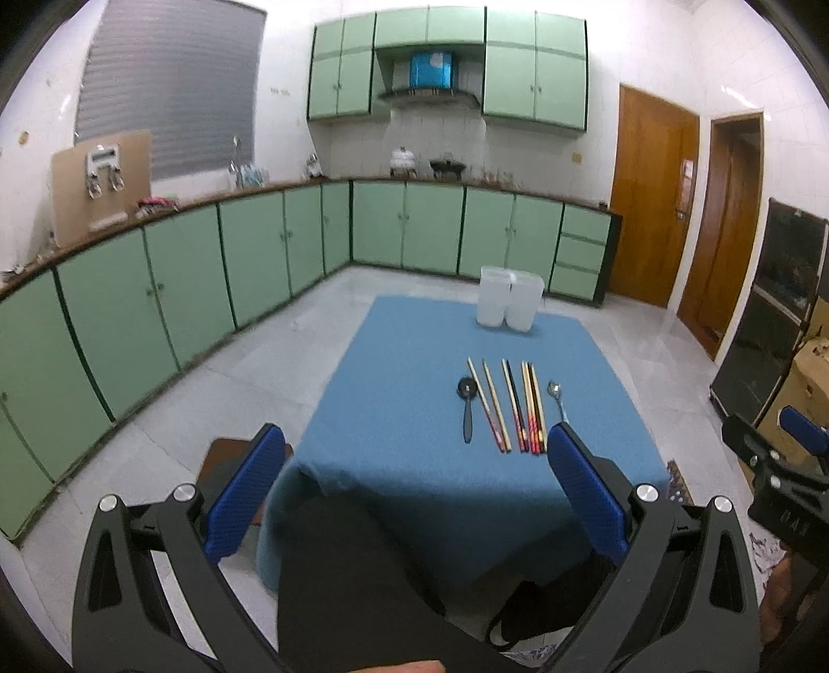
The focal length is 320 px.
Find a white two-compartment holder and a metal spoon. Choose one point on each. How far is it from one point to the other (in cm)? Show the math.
White two-compartment holder: pixel (509, 297), depth: about 71.0 cm
Metal spoon: pixel (557, 394), depth: about 53.5 cm
Offset across the image: about 20.1 cm
Depth offset = 71.0 - 53.5 = 17.5 cm
Distance = sqrt(offset across the image^2 + depth offset^2) = sqrt(20.1^2 + 17.5^2) = 26.7 cm
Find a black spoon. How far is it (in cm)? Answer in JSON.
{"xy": [468, 408], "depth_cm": 49.2}
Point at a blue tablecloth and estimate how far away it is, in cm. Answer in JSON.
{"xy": [415, 362], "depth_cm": 60.8}
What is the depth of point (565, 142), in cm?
211.6
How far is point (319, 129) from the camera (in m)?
2.459
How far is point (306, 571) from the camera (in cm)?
24.9
